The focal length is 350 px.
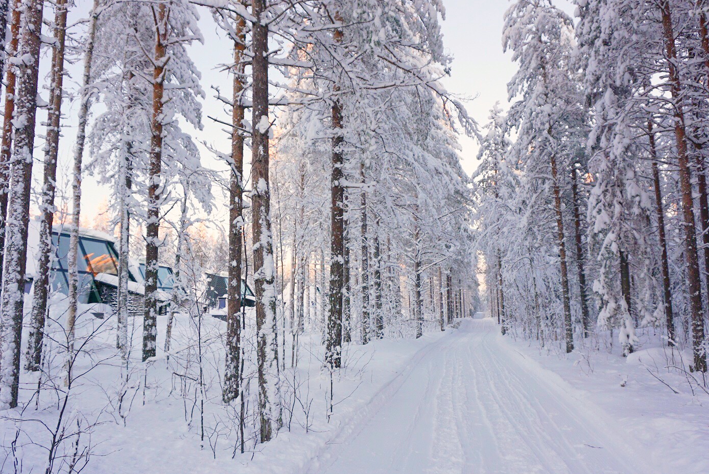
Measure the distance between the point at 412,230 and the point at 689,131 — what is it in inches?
468

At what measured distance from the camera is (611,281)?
40.0ft

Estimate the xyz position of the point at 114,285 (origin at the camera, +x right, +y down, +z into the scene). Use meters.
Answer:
(-8.62, 1.76, 12.31)

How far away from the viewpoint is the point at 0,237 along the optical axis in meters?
5.14

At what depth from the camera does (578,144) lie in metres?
14.7

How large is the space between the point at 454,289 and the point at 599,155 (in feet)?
117

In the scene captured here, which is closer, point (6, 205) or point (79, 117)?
point (6, 205)

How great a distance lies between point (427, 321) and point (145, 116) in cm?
2284

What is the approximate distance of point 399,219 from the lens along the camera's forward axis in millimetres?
14311

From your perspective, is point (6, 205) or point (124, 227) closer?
point (6, 205)

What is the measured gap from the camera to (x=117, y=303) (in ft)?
31.2

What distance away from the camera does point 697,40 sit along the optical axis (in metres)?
10.6

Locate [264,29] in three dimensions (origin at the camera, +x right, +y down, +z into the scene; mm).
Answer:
(-1333, -3054, 5277)

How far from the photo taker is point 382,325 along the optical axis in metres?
18.0

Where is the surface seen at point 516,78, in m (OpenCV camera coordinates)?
(6.92, -6.76, 15.49)

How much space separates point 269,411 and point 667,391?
7535 mm

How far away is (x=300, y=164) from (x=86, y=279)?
858 centimetres

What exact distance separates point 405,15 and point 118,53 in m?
8.00

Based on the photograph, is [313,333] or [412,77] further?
[313,333]

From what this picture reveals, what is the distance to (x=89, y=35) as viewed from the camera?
27.0 ft

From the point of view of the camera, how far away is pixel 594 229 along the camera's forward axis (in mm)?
12307

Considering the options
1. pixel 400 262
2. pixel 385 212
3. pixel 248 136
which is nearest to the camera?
pixel 248 136

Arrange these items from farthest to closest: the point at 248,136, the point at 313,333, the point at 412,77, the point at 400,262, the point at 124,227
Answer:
the point at 400,262
the point at 313,333
the point at 124,227
the point at 412,77
the point at 248,136
